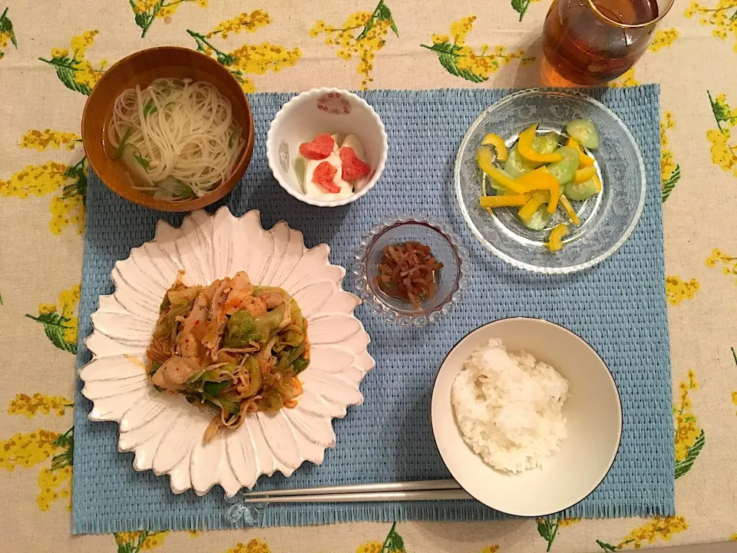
Operator: Could a parallel gripper set to 20 inches close around the flower-shaped white plate seen at 180,419?
Robot: Yep.
Operator: 36 inches wide hole, the blue woven placemat pass or not
Robot: Yep.
Operator: width of the small white bowl seen at 578,414 (inches)? Roughly is fine.
Robot: 5 inches.
